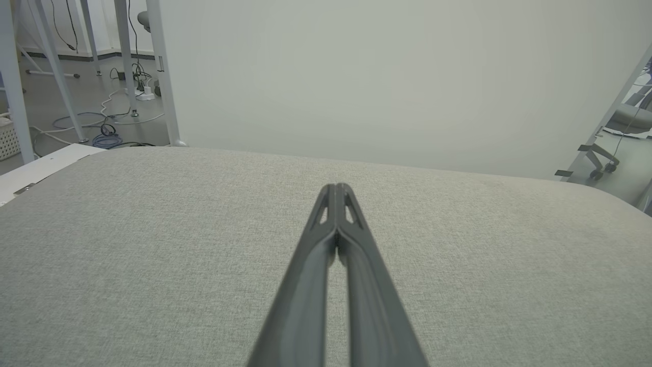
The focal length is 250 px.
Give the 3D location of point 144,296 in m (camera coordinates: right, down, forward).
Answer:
(-0.144, 0.097, 0.193)

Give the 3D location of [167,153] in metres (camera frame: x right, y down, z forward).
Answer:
(-0.255, -0.035, 0.398)

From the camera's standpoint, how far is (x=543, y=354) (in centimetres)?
19.0

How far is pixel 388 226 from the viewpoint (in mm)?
294

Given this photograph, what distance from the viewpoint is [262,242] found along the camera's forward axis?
251mm

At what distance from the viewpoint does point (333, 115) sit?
0.642 meters

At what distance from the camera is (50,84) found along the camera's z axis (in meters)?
1.716

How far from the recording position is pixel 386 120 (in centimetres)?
64.9

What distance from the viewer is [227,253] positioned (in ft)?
0.775

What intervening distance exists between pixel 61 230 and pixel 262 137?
0.474 m

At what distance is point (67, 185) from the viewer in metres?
0.305

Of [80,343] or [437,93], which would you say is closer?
[80,343]

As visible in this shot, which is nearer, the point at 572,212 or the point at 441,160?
the point at 572,212

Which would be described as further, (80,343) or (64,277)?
(64,277)

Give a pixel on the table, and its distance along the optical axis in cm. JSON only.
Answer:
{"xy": [152, 229], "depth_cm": 25.0}

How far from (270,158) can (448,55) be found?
18.65 inches

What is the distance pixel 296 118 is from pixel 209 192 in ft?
1.254

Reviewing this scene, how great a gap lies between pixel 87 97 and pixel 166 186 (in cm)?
188.2
